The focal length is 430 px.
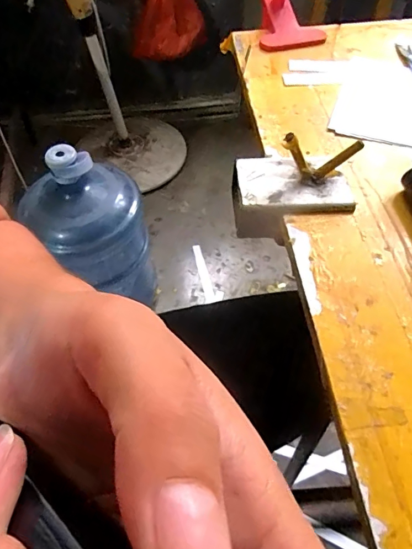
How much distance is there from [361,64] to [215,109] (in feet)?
3.824

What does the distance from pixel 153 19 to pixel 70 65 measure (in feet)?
1.143

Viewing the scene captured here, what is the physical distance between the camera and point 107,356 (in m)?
0.096

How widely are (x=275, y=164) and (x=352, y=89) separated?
147mm

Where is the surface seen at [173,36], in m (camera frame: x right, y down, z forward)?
(-0.101, -0.753, 1.257)

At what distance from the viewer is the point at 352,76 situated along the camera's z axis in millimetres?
416

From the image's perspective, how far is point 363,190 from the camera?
32.5cm

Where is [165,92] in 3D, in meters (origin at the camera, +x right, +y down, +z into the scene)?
(-0.150, -0.684, 1.522)

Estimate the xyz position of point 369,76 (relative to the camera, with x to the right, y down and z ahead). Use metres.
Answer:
(0.161, -0.196, 0.410)

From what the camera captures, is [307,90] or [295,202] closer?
[295,202]

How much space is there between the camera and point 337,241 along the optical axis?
0.298 meters

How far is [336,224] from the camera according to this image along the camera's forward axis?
308 millimetres

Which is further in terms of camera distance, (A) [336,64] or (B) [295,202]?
(A) [336,64]

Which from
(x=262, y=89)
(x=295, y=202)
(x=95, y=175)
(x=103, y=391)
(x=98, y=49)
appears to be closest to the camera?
(x=103, y=391)

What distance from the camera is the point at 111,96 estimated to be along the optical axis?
3.980 ft

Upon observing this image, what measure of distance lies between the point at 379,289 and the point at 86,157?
2.078 feet

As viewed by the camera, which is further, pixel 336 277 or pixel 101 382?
pixel 336 277

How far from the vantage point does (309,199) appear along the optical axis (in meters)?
0.313

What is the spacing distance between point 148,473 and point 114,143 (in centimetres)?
141.8

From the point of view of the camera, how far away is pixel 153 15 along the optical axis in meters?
1.235

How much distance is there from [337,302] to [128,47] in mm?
1394

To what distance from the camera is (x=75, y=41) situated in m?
1.327

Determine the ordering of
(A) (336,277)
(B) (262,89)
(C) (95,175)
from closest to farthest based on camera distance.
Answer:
(A) (336,277)
(B) (262,89)
(C) (95,175)
